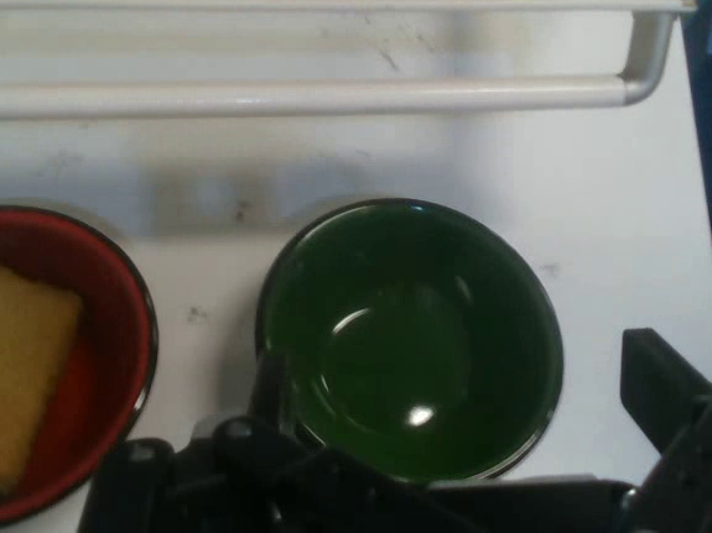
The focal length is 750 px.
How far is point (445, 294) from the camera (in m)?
0.429
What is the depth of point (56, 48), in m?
0.505
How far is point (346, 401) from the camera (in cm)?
40.5
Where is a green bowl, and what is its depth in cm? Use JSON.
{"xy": [412, 338], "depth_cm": 42.5}
